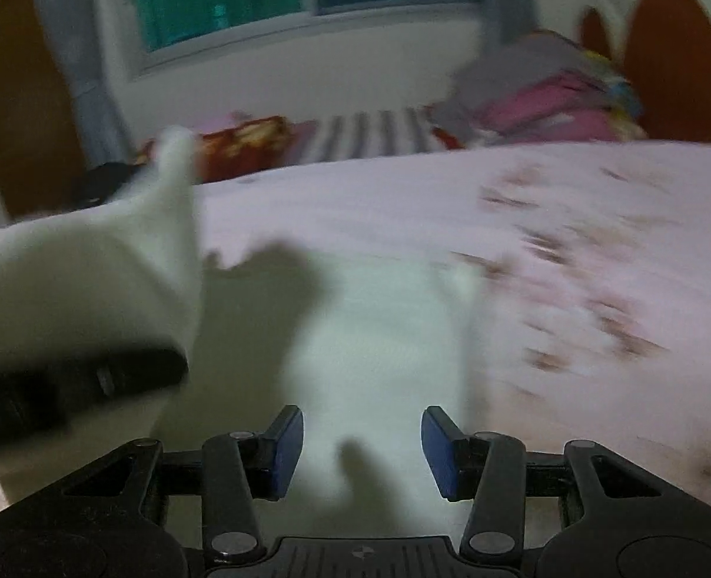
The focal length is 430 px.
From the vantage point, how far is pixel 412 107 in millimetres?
1717

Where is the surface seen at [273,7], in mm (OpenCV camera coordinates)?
(-350, -1212, 1579)

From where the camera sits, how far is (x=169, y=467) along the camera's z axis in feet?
0.271

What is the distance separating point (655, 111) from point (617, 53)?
0.337 m

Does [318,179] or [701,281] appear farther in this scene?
[318,179]

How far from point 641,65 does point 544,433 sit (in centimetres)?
143.9

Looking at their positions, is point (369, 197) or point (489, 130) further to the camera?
point (489, 130)

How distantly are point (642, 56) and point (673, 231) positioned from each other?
1.204m

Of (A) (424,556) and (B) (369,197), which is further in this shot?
(B) (369,197)

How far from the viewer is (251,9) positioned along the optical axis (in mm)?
1582

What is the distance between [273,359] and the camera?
0.802ft

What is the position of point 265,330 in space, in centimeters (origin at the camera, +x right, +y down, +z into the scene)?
(-5.5, 2.5, 26.6)

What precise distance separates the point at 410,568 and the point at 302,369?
18.8 centimetres

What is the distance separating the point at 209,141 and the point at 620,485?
1528 mm

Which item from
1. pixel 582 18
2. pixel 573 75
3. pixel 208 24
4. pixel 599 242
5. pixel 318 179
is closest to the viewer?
pixel 599 242

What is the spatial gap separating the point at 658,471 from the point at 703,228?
26.0 centimetres

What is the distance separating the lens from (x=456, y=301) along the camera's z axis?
26.5 centimetres

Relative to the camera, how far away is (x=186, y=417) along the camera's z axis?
197 millimetres

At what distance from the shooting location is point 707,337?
20.6 centimetres

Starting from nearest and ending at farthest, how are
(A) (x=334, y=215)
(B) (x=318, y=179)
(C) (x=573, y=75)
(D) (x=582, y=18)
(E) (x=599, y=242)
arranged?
(E) (x=599, y=242), (A) (x=334, y=215), (B) (x=318, y=179), (C) (x=573, y=75), (D) (x=582, y=18)

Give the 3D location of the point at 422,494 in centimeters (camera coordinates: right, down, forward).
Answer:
(2.8, 8.5, 16.6)

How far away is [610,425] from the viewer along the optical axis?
0.182 m

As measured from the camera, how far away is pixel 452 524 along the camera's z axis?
0.153 meters
